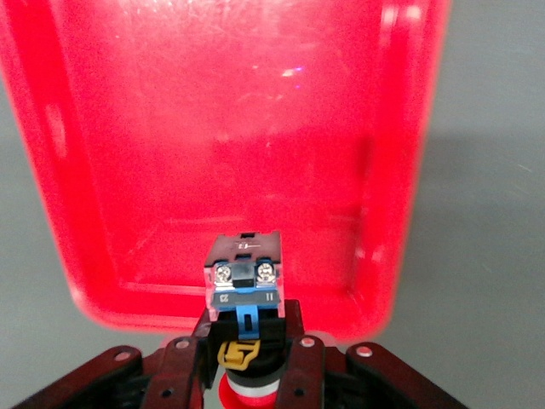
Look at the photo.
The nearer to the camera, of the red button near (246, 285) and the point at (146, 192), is the red button near (246, 285).
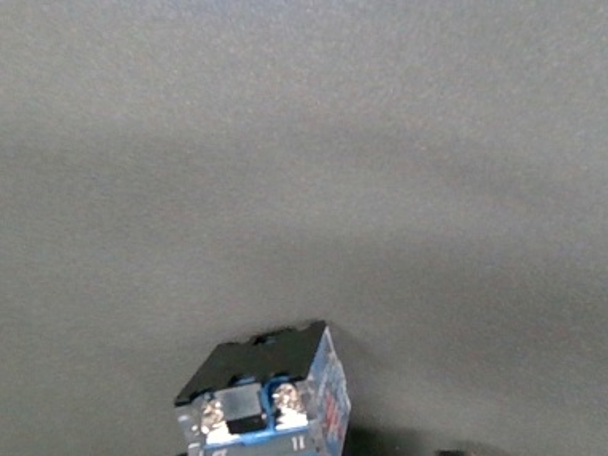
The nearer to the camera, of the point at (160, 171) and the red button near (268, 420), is the red button near (268, 420).
